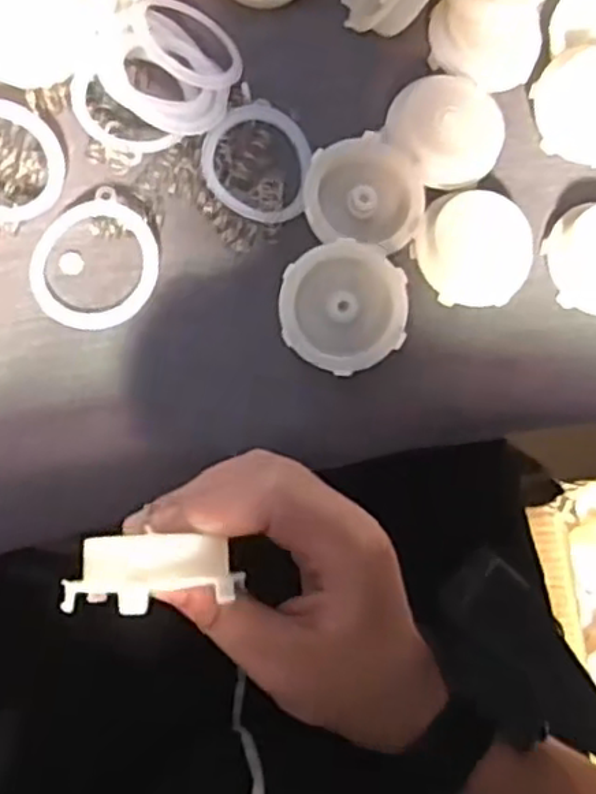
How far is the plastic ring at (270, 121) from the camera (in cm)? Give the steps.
Edge pixels: (257, 99), (257, 224)
Real size ≈ 5.5 cm
Size in pixels = 224 − 99 = 125 px
Focal length ≈ 820 px
Distance = focal length × real size ÷ size in pixels = 820 × 5.5 ÷ 125 = 36.1 cm
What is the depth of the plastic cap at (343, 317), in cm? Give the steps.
Edge pixels: (344, 239), (344, 377)
Real size ≈ 6.0 cm
Size in pixels = 377 − 239 = 138 px
Distance = focal length × real size ÷ size in pixels = 820 × 6.0 ÷ 138 = 35.7 cm
